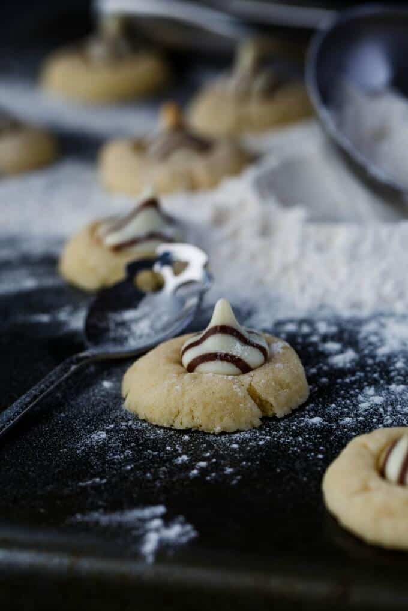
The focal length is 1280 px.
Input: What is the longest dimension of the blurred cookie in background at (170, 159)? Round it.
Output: Approx. 2 inches.
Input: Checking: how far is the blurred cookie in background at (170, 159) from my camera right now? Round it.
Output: Approx. 17 inches.
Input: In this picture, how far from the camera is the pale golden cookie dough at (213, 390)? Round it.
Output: Approx. 12 inches.
